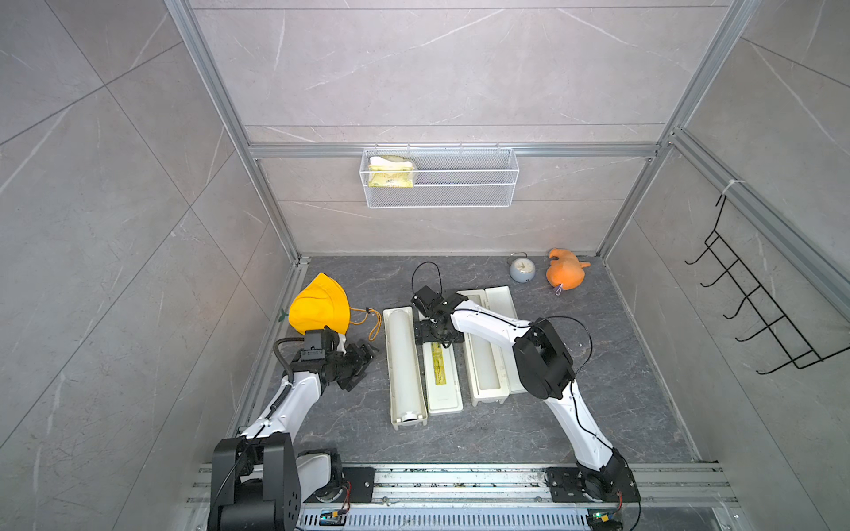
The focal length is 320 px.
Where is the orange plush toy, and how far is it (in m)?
(566, 271), 1.077 m
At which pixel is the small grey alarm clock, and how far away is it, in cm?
(522, 269), 113.2 cm
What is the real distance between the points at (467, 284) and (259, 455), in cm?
82.3
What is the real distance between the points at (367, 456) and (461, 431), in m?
0.24
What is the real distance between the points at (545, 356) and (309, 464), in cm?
47.7
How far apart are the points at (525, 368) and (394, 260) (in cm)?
74.8
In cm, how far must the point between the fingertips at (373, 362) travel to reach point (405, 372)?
9.2
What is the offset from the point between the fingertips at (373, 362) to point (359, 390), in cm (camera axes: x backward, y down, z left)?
-2.3, 8.5, 4.3
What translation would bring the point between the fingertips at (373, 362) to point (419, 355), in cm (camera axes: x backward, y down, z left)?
-8.6, 0.0, -12.3
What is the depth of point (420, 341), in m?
0.92
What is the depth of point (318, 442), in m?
0.82
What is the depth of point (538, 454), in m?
0.80
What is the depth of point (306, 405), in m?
0.56
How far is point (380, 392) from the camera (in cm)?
89.8
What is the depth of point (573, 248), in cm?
125.2
